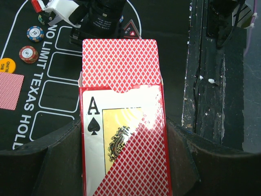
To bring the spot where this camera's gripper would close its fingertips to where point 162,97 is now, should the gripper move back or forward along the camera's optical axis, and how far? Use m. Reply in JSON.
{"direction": "back", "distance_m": 0.024}

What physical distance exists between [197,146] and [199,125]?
13.86 inches

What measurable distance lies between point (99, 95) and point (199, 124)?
34.5cm

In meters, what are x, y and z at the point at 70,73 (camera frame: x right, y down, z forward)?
(-0.144, -0.066, 0.404)

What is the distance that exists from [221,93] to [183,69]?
0.116 m

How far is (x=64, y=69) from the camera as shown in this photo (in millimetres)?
406

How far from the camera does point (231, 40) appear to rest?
0.450 meters

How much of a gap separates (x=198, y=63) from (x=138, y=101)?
372 millimetres

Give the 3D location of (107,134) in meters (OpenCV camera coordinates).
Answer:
(-0.012, 0.021, 0.097)

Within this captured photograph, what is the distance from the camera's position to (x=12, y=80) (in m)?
0.391

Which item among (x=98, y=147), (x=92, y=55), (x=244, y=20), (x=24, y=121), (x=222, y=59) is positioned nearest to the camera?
(x=98, y=147)

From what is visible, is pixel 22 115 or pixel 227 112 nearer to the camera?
pixel 22 115

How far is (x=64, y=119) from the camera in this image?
0.378 m

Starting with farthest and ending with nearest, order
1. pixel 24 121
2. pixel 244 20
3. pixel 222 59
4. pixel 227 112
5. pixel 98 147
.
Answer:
pixel 244 20 > pixel 222 59 > pixel 227 112 > pixel 24 121 > pixel 98 147

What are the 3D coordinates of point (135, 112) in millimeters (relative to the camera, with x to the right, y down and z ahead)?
(6, 10, 120)

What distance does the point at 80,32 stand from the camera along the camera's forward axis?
289mm

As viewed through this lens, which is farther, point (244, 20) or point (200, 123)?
point (244, 20)

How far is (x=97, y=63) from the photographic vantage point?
127mm

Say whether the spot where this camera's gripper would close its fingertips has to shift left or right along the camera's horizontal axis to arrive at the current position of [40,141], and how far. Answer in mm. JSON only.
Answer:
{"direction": "left", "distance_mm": 42}

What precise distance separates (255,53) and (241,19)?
11.2 centimetres

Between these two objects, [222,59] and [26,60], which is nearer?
[26,60]

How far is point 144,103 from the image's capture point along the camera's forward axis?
123mm

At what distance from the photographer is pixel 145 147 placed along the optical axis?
0.256 feet

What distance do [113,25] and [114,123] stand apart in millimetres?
233

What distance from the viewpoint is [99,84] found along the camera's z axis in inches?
4.83

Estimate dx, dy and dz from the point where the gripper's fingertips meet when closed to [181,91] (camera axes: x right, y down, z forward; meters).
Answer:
(0.139, -0.039, 0.258)

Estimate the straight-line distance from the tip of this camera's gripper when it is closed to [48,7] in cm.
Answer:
24.9
